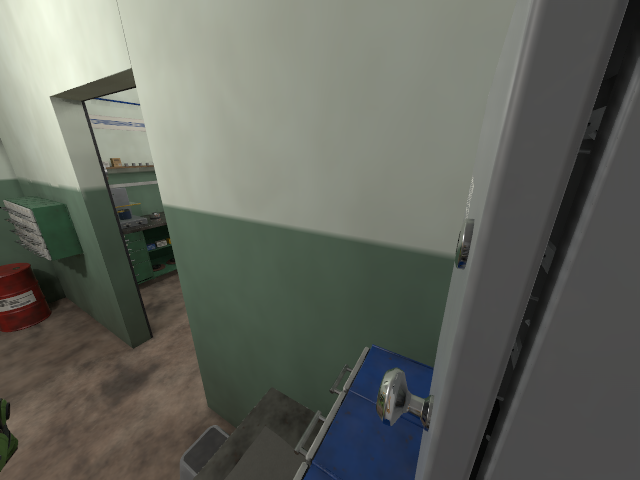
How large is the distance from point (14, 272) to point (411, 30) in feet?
12.745

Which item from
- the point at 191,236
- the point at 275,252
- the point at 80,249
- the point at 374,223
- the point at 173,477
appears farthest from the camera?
the point at 80,249

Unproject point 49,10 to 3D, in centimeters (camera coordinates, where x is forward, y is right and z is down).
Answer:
(127.7, -142.3, -120.8)

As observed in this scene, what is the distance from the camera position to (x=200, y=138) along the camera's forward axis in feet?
3.207

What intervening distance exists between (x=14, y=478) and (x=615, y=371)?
2616 millimetres

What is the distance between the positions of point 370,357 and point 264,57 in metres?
0.888

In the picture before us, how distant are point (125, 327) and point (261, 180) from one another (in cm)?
231.0

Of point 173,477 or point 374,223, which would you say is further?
point 173,477

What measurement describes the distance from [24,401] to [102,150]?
2839 millimetres

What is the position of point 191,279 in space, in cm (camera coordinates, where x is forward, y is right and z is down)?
(135.0, -71.5, 22.0)

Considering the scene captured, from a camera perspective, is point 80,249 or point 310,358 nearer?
point 310,358

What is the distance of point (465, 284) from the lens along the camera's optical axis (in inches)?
3.20

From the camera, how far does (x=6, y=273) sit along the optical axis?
2430 millimetres

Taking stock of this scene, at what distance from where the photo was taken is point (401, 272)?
2.331 feet

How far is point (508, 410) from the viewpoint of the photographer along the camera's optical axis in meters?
0.083

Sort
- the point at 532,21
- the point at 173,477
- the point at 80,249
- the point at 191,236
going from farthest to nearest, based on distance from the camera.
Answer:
the point at 80,249
the point at 173,477
the point at 191,236
the point at 532,21

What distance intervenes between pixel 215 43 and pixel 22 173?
3150mm

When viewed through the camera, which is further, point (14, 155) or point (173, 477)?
point (14, 155)

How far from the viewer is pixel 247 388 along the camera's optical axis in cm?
139.1

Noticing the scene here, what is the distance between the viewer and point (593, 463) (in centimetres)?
7.1

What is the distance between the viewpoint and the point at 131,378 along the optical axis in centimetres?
200.2

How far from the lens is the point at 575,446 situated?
0.072 meters

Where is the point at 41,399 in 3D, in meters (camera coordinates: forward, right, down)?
(1.833, -2.104, 1.205)
